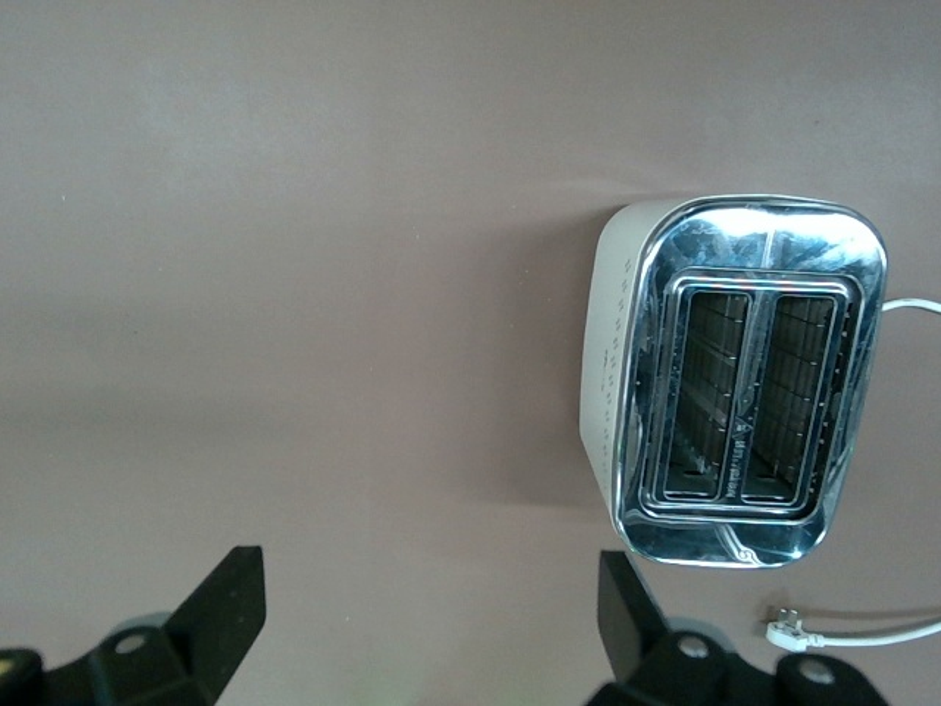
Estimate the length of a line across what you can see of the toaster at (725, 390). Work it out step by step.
Actual size ≈ 24.5 cm
Edge pixels: (706, 564), (747, 196)
Size in pixels = √((747 − 706)² + (564 − 196)²) = 370 px
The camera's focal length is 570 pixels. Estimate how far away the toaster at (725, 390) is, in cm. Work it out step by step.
Depth = focal length × actual size ÷ size in pixels = 570 × 24.5 ÷ 370 = 37.7 cm
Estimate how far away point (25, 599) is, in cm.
62.0
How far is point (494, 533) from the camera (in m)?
0.587
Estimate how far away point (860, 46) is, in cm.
46.9
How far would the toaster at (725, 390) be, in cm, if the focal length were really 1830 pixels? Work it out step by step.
Depth = focal length × actual size ÷ size in pixels = 1830 × 24.5 ÷ 370 = 121.2 cm
